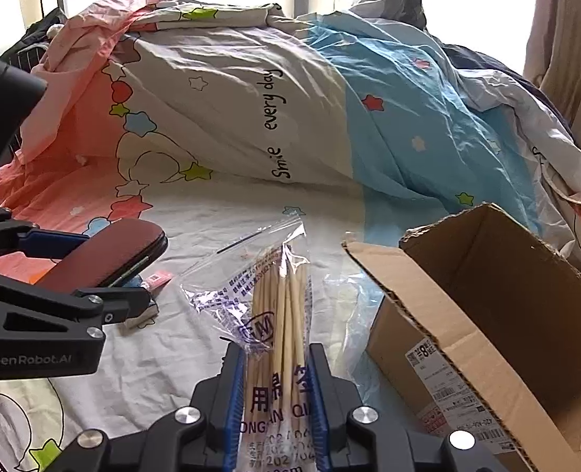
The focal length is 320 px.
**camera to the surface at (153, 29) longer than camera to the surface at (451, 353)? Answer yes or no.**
Yes.

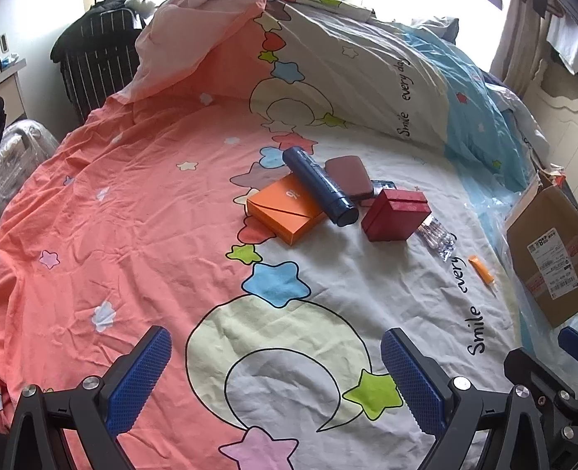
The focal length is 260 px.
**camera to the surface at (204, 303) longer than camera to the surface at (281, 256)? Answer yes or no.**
No.

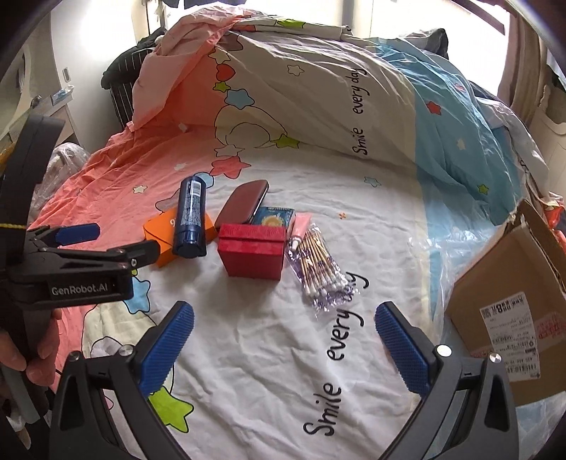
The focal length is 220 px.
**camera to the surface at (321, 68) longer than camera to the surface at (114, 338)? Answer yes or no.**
Yes.

